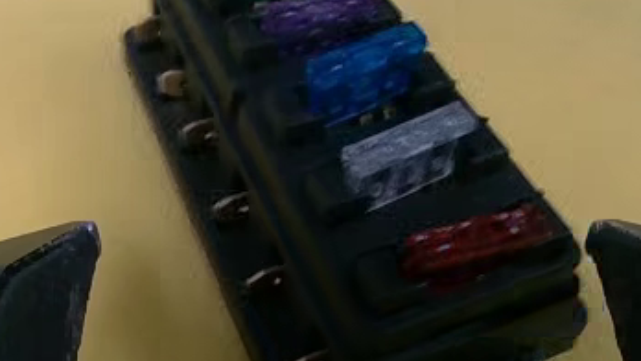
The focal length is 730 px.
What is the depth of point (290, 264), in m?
0.107
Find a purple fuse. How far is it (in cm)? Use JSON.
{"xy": [304, 23], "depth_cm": 12.5}
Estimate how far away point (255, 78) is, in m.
0.121
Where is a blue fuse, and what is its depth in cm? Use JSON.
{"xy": [358, 78], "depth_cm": 11.6}
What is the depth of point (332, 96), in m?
0.115
